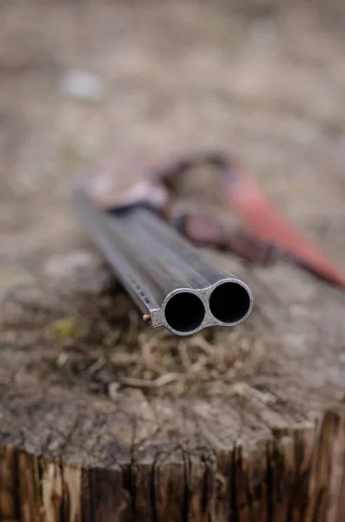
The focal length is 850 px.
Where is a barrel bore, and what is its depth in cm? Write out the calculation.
Position in the image: (229, 302)
Opposite edges: (213, 314), (247, 291)
Span in pixels = √((247 - 213)² + (314 - 291)²) = 41 px
Physical span ≈ 1.9 cm
Distance = focal length · physical span / span in pixels = 850 · 1.9 / 41 = 39.4 cm
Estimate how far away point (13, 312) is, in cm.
56.0
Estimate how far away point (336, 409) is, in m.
0.476
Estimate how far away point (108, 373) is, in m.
0.500
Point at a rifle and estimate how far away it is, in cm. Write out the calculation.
Position in the image: (157, 257)
Opposite edges: (88, 182), (223, 324)
Span in pixels = √((223 - 88)² + (324 - 182)²) = 196 px
Physical span ≈ 10.6 cm
Distance = focal length · physical span / span in pixels = 850 · 10.6 / 196 = 46.0 cm
